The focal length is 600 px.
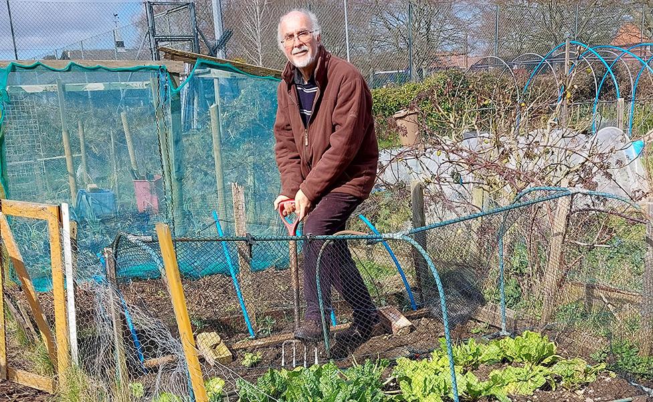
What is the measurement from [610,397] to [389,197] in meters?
3.40

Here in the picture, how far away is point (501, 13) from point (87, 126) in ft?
49.5

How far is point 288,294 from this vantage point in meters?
4.40

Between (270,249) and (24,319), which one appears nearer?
(24,319)

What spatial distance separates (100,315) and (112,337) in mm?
135

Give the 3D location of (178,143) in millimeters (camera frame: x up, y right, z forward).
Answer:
(538, -1372, 5543)

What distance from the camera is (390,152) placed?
6297 mm

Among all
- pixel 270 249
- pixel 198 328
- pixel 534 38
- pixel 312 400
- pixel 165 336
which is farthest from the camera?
pixel 534 38

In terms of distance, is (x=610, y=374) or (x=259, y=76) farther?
(x=259, y=76)

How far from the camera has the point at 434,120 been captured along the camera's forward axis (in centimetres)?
621

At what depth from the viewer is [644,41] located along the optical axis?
1914cm

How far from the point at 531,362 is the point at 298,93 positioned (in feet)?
7.02

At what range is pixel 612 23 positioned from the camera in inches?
771

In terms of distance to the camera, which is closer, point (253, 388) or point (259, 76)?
point (253, 388)

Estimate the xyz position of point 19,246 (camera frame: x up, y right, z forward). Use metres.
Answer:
(-0.38, -2.53, 4.91)

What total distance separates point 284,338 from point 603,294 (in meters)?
2.04

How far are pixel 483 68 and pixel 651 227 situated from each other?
1220 centimetres

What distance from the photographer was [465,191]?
554 centimetres

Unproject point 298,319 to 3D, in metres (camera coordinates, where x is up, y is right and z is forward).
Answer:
(-0.77, -0.18, 3.89)

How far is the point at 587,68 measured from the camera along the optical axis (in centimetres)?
1036

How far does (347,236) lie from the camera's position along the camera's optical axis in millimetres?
2881

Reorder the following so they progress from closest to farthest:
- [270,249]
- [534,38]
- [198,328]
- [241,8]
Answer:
1. [198,328]
2. [270,249]
3. [241,8]
4. [534,38]

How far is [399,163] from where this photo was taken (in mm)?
7402
